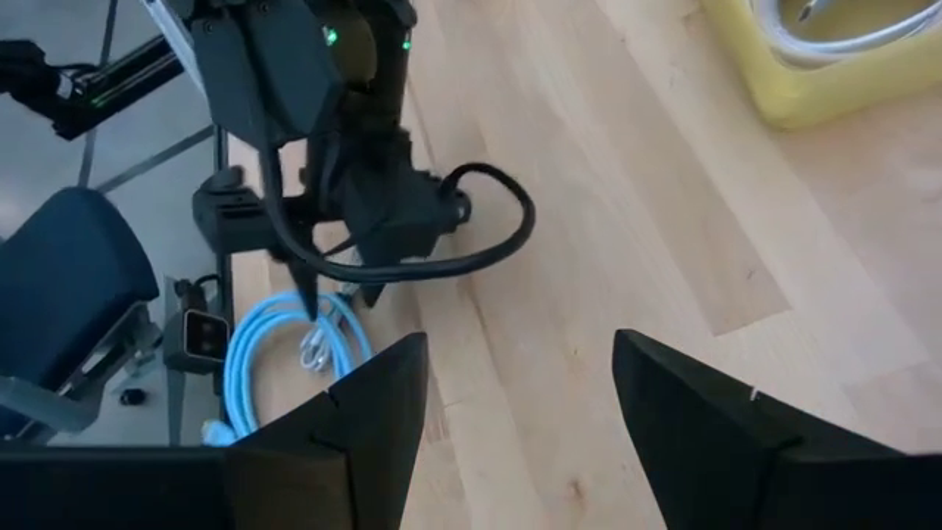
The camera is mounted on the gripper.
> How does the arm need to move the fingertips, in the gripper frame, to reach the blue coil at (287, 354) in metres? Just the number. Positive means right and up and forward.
[-0.176, -0.164, 0.273]
